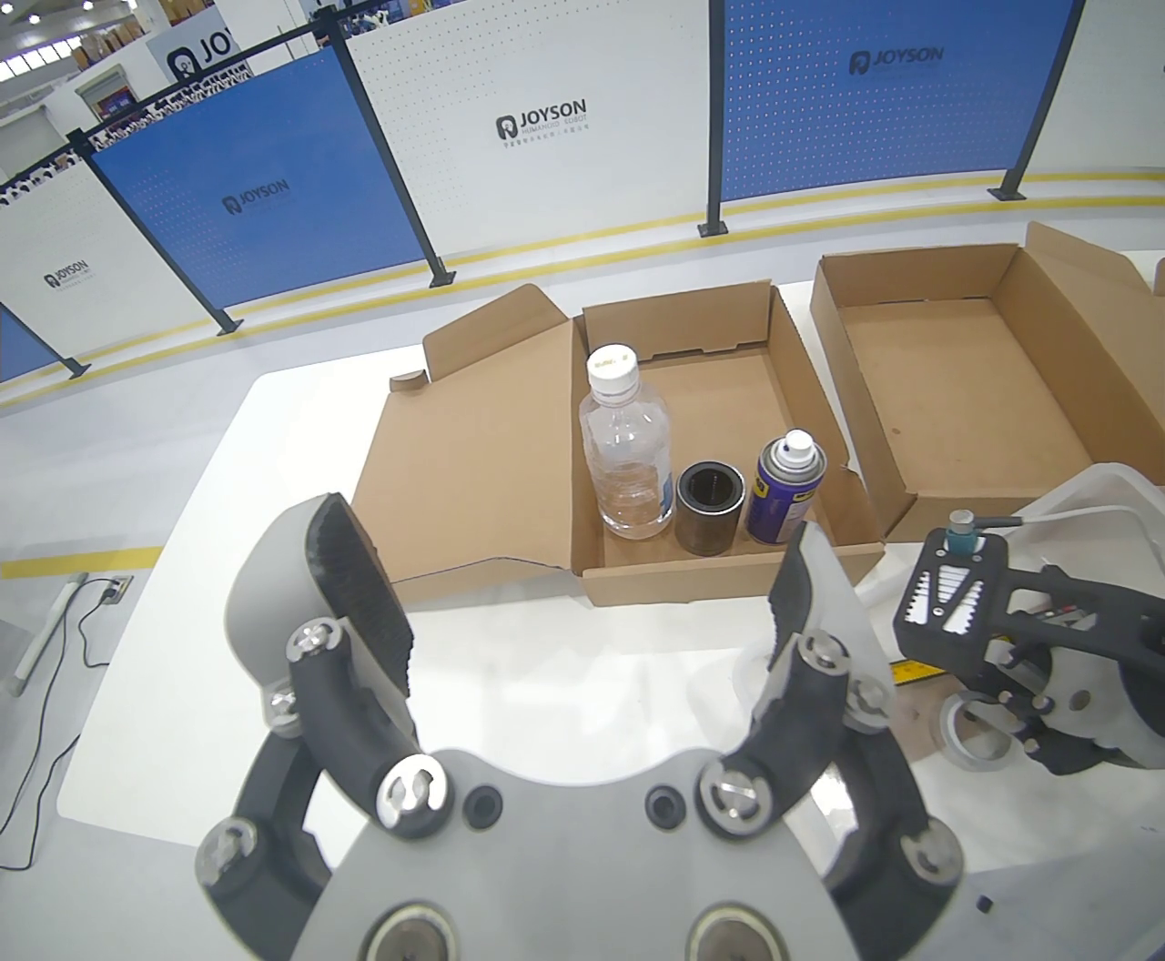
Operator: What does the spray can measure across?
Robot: 0.043 m
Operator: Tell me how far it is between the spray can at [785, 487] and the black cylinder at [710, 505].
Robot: 0.052 m
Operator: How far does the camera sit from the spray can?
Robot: 0.295 m
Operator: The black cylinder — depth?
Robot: 0.318 m
